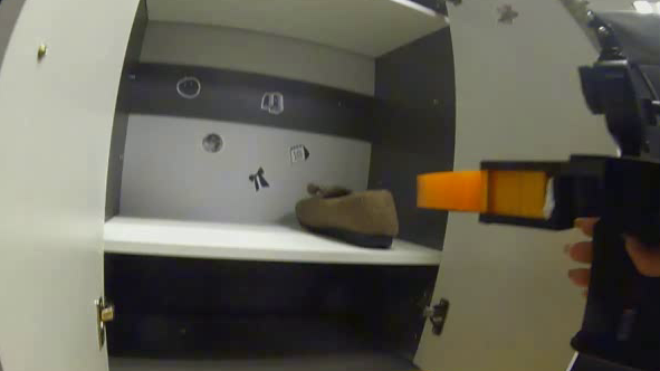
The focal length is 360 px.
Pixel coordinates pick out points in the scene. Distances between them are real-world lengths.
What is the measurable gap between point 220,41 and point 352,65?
0.938ft

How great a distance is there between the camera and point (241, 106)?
26.24 inches

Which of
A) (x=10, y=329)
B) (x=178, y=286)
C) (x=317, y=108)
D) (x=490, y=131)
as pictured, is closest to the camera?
(x=10, y=329)

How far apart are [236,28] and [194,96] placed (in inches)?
7.29

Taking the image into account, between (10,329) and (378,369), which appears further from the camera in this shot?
(378,369)

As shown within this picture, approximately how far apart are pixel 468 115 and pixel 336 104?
12.66 inches

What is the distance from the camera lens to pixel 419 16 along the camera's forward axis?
54.8 centimetres

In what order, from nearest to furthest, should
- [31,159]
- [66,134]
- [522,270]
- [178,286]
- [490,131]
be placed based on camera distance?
[31,159] → [66,134] → [522,270] → [490,131] → [178,286]

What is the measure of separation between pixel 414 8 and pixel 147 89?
50.4 cm

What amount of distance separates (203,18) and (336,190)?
1.458 feet

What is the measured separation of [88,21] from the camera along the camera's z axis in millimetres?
188

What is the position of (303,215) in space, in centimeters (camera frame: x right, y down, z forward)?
(-4.6, 5.7, 61.1)

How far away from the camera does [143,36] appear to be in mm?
565

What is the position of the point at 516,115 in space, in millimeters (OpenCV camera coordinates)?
(244, -109, 410)

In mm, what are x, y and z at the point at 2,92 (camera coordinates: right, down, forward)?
(-129, -53, 97)

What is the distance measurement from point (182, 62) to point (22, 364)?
0.643 metres

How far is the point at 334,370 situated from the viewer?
0.439m

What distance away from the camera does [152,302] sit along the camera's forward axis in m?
0.551

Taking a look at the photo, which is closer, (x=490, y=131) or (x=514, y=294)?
(x=514, y=294)

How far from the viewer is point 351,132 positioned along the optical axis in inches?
30.02

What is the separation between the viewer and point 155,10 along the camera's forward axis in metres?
0.534

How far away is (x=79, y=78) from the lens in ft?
0.655

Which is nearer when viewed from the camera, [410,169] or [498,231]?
[498,231]
